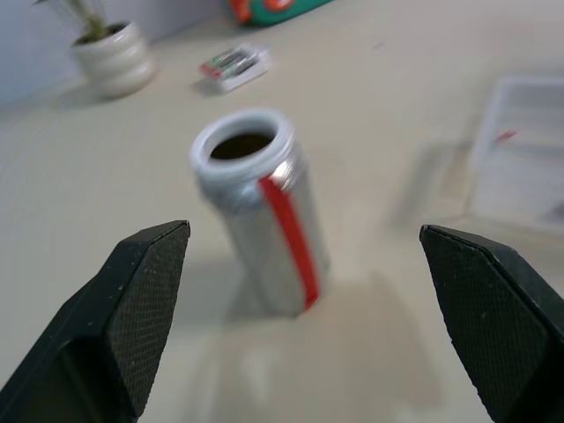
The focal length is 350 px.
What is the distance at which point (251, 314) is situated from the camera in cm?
18.5

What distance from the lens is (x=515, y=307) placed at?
0.063 metres

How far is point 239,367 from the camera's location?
0.551ft

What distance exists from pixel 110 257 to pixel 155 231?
18mm

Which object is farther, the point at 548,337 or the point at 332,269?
the point at 332,269

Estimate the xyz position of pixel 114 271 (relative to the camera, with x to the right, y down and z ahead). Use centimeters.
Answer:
(-3.3, 1.2, 6.8)

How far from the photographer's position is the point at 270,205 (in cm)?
13.1

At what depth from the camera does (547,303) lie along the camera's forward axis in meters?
0.061

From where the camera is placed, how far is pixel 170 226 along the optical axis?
9.6 cm

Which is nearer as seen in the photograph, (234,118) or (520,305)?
(520,305)

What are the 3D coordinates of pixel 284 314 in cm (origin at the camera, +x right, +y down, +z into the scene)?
(0.2, 5.3, 18.1)

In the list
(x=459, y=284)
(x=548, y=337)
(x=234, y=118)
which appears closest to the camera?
(x=548, y=337)

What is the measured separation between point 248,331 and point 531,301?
141 mm

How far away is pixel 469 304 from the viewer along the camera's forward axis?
77 millimetres

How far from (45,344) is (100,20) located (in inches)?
20.54

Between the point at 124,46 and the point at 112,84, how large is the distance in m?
0.052

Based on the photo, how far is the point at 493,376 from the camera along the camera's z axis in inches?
2.71

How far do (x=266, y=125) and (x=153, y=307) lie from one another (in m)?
0.092

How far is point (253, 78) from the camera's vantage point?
410mm

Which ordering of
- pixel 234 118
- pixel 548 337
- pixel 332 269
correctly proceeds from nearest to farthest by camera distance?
pixel 548 337 → pixel 234 118 → pixel 332 269

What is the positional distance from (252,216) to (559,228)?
16.4 cm

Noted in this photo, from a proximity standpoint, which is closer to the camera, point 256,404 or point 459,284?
point 459,284

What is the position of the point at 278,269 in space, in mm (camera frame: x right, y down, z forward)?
(-1, 26, 157)
